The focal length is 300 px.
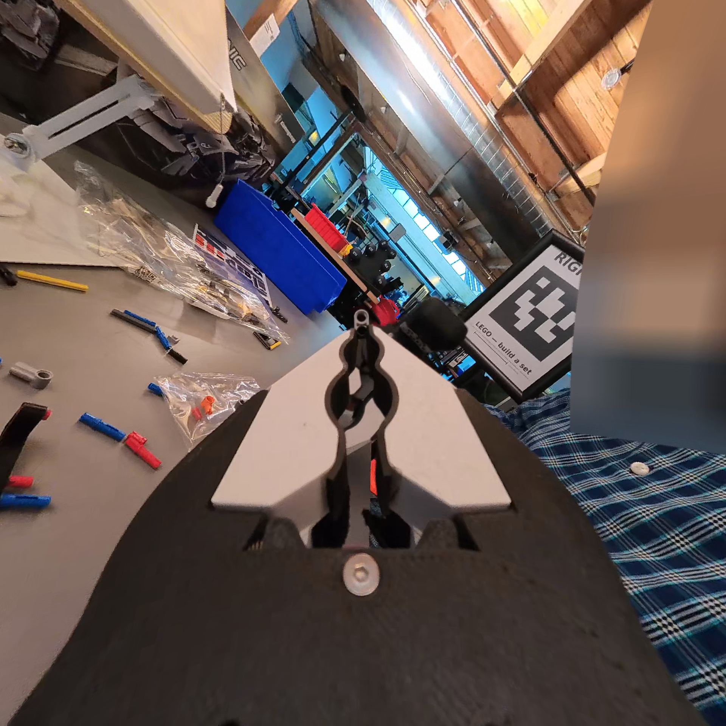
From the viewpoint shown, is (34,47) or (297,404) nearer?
(297,404)

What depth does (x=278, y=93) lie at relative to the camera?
1.757 ft

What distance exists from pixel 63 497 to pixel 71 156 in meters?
0.442

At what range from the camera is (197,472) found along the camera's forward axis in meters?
0.070

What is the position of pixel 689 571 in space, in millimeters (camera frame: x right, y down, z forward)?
(189, 121, 176)

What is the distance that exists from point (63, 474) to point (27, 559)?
39 millimetres

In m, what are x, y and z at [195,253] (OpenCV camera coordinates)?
(-0.235, -0.154, 0.429)

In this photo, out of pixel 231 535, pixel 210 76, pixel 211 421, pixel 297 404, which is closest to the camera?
pixel 231 535

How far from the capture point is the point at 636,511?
217 mm

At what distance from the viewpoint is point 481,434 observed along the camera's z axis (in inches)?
3.12

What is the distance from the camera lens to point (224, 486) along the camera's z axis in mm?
67

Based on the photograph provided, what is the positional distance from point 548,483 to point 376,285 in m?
2.027

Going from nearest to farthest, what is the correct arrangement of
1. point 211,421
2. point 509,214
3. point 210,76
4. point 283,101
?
point 211,421 < point 210,76 < point 283,101 < point 509,214

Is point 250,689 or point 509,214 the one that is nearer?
point 250,689

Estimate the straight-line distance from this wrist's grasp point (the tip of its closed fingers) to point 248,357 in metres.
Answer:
0.253

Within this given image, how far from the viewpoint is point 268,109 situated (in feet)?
1.795

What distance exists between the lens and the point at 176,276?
352mm

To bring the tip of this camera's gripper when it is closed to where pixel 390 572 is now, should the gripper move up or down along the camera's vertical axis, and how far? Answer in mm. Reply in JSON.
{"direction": "down", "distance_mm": 50}

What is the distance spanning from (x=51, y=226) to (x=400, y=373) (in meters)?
0.337

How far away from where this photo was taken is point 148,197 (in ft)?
1.518

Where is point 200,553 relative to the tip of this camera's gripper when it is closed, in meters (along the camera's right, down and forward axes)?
(-0.030, 0.050, -0.096)

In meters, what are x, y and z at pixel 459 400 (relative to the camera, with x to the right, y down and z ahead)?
(0.029, 0.011, 0.090)

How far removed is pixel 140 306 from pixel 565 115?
458.8 cm

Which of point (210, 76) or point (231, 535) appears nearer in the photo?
point (231, 535)

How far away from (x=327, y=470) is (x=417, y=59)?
4497 mm

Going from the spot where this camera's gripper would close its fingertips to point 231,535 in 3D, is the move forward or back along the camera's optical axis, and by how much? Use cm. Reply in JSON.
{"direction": "back", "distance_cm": 9.4}

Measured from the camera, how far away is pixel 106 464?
0.168 metres
